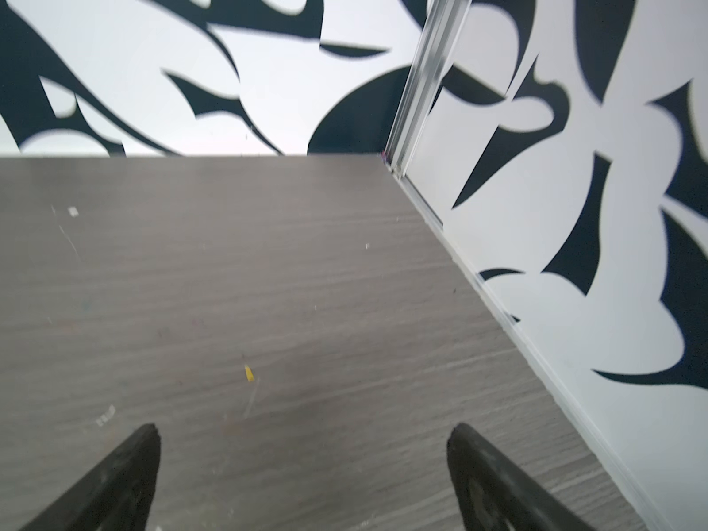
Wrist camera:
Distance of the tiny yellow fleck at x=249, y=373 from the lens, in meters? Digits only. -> 0.210
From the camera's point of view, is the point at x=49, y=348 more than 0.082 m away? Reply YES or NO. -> YES
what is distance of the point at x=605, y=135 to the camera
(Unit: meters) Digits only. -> 0.291
